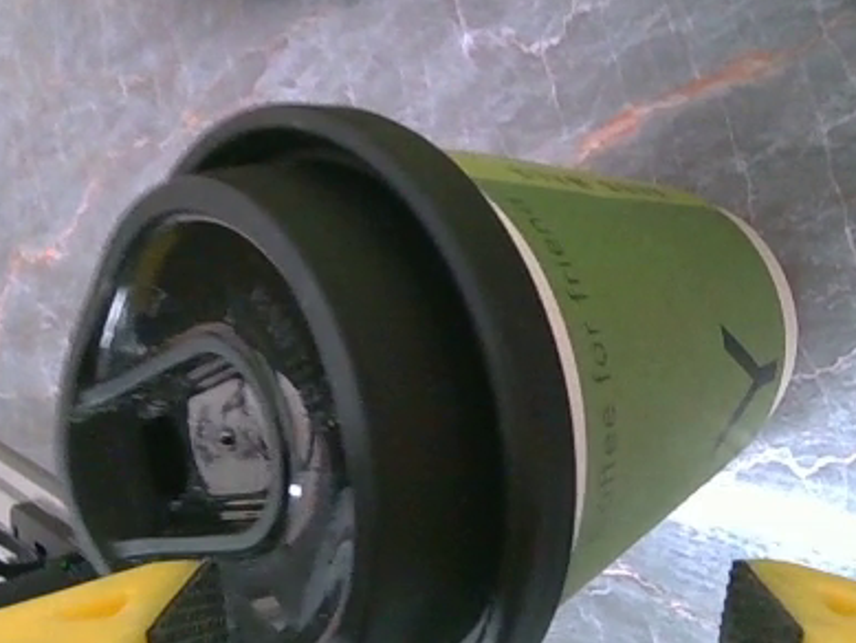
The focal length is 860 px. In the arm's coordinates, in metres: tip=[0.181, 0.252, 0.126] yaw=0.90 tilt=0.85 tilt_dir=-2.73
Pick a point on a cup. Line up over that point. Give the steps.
Cup: pixel (485, 417)
Where the gripper would land: (476, 596)
Error right in the image: about -0.002 m
Error up in the image: about 0.019 m
Image right, in the arm's axes = (cos(yaw), sin(yaw)) = (cos(0.90), sin(0.90)) = (0.622, 0.783)
Image up, in the arm's axes = (-sin(yaw), cos(yaw)) = (-0.783, 0.622)
Move = error right * image right + error up * image up = -0.002 * (0.622, 0.783) + 0.019 * (-0.783, 0.622) = (-0.016, 0.010) m
Target = tip + move = (0.181, 0.252) + (-0.016, 0.010) = (0.165, 0.262) m
Distance to move = sqrt((-0.016)^2 + 0.010^2) = 0.019 m
Lined up to begin with (within 0.02 m)? 0.019 < 0.02, so yes
